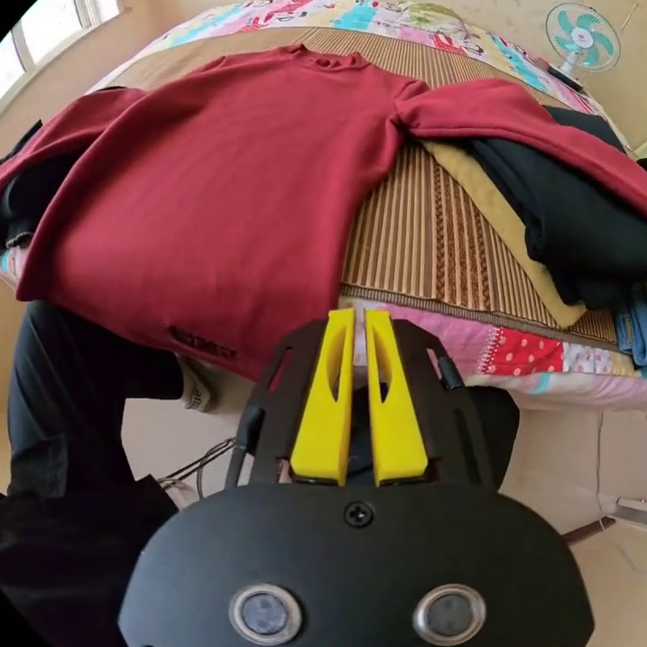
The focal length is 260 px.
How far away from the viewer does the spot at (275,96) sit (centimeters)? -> 35.4 centimetres.
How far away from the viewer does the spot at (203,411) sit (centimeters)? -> 90.7 centimetres.
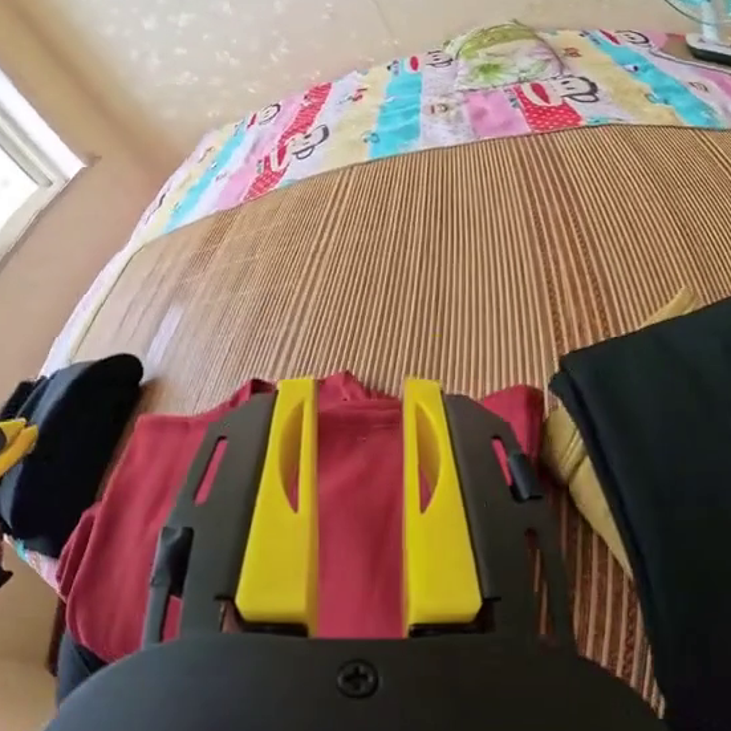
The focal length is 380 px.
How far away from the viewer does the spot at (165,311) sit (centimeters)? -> 78.0 centimetres.
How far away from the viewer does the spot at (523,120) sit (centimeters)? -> 73.0 centimetres.
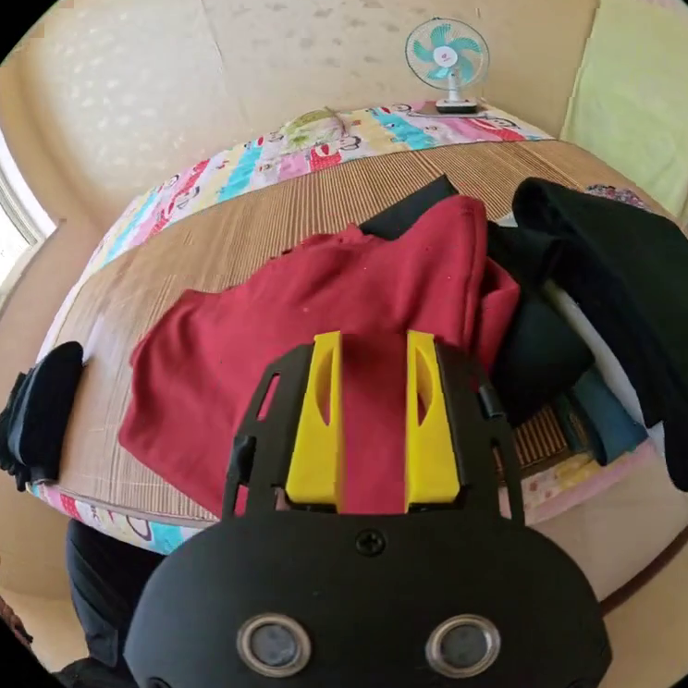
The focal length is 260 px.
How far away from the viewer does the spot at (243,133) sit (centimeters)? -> 130.3 centimetres.
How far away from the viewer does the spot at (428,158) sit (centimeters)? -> 71.8 centimetres.
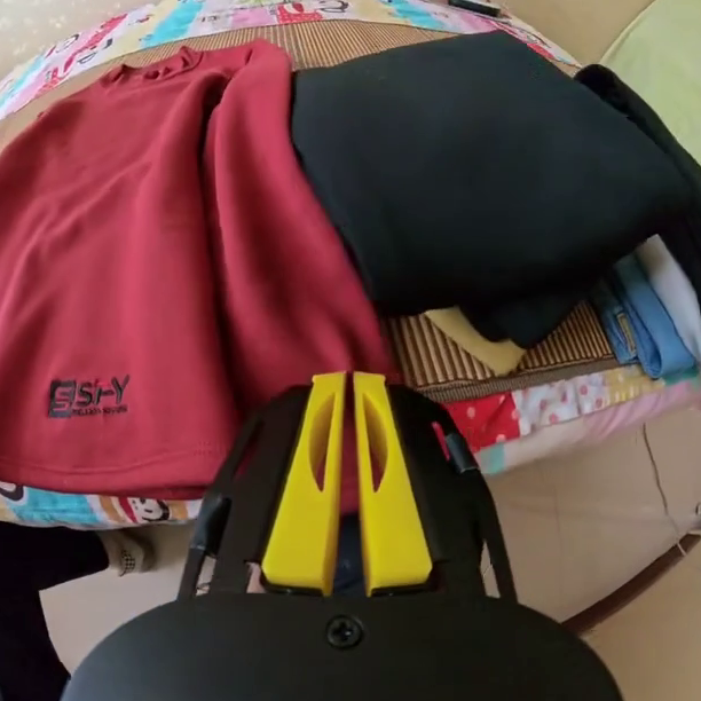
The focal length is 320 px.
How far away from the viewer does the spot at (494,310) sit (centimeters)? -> 21.4 centimetres.
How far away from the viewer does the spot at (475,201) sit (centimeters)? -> 16.5 centimetres.
